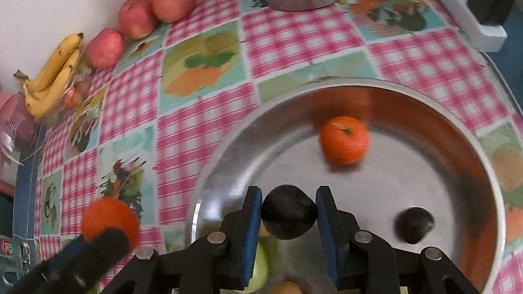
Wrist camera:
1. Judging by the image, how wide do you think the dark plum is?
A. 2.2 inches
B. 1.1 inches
B
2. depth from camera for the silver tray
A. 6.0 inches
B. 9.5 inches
A
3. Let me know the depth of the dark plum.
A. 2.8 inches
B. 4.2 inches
B
